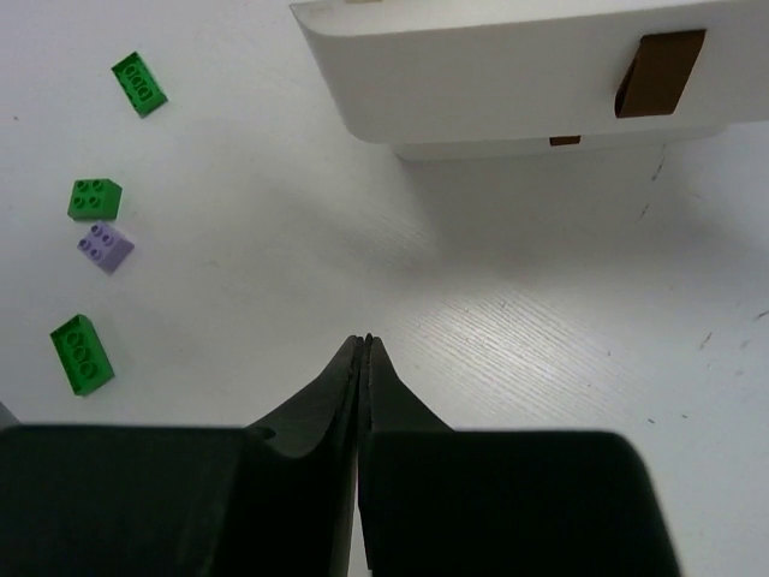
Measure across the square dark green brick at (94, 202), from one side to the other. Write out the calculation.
Actual size ≈ 3.6 cm
Edges: (94, 179), (94, 219)
Size in the image = 219 − 179 = 40 px
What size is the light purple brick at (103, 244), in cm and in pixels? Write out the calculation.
Actual size ≈ 3.7 cm
Edges: (89, 233), (122, 260)
Size in the image = √((122 − 89)² + (260 − 233)²) = 43 px
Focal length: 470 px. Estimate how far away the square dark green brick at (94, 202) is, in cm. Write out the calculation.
Depth = focal length × actual size / size in the image = 470 × 3.6 / 40 = 42.3 cm
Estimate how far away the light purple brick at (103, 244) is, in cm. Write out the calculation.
Depth = focal length × actual size / size in the image = 470 × 3.7 / 43 = 40.4 cm
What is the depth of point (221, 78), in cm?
45.7
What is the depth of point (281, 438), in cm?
7.4
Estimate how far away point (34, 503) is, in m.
0.031
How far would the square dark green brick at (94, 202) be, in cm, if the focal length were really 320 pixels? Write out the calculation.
Depth = focal length × actual size / size in the image = 320 × 3.6 / 40 = 28.8 cm
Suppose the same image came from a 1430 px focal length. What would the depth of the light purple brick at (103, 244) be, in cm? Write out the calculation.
Depth = focal length × actual size / size in the image = 1430 × 3.7 / 43 = 123.0 cm
